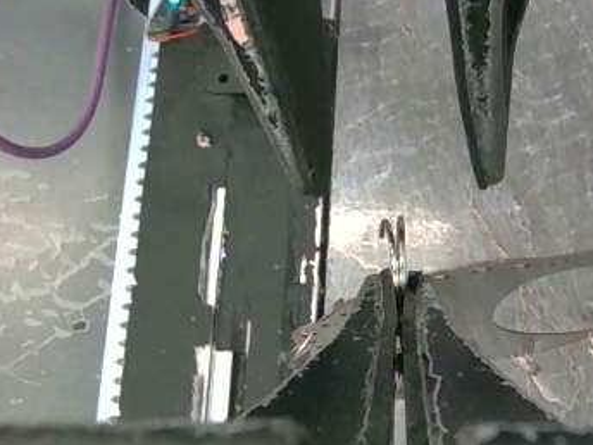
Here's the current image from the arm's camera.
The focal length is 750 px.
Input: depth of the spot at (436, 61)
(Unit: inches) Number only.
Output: 17.4
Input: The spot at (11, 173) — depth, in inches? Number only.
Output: 20.0
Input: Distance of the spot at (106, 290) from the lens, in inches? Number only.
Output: 18.4
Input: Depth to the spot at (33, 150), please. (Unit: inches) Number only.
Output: 17.6
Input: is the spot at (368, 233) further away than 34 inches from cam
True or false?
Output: false
